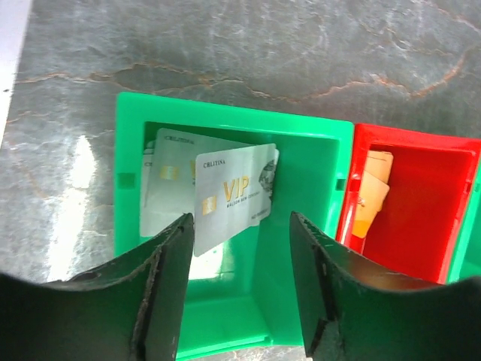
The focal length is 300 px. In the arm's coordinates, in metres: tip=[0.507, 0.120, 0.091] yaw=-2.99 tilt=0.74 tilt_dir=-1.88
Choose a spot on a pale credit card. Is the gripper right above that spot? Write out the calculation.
Pale credit card: at (234, 180)
Where the gripper would land: (219, 201)
Error right in the picture ≈ 0.012 m
Error up in the picture ≈ 0.011 m
Picture right, in the arm's axes = (cos(yaw), sin(yaw)) = (cos(-2.99), sin(-2.99)) = (-0.989, -0.151)
Picture up, in the arm's axes = (-sin(yaw), cos(yaw)) = (0.151, -0.989)
Move = error right * picture right + error up * picture up = 0.012 * (-0.989, -0.151) + 0.011 * (0.151, -0.989) = (-0.010, -0.013) m
Target = tip + move = (0.507, 0.120) + (-0.010, -0.013) = (0.497, 0.107) m
Distance to move = sqrt((-0.010)^2 + (-0.013)^2) = 0.016 m
Lined up (within 0.02 m)? 0.016 < 0.02, so yes
